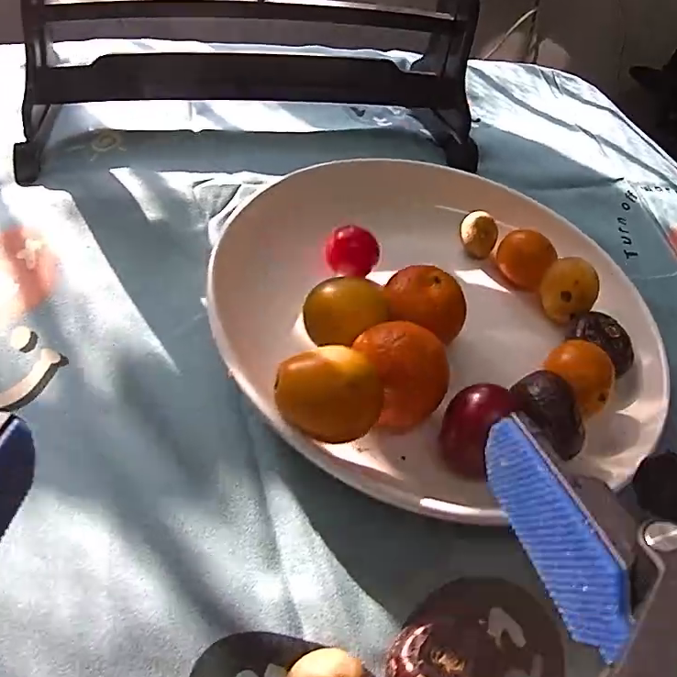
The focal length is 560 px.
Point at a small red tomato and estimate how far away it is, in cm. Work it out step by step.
Pixel: (352, 249)
Edges: (325, 247), (380, 253)
Apparent span = √((380 − 325)² + (253 − 247)²) = 55 px
Real span ≈ 3.1 cm
Distance = focal length × real span / apparent span = 560 × 3.1 / 55 = 31.6 cm
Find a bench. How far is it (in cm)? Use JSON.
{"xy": [122, 500], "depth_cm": 20.8}
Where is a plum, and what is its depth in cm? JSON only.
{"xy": [474, 426], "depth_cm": 20.9}
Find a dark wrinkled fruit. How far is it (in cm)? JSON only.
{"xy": [432, 661], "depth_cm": 15.0}
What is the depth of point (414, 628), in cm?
16.5
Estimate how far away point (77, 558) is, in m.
0.186
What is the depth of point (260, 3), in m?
0.398
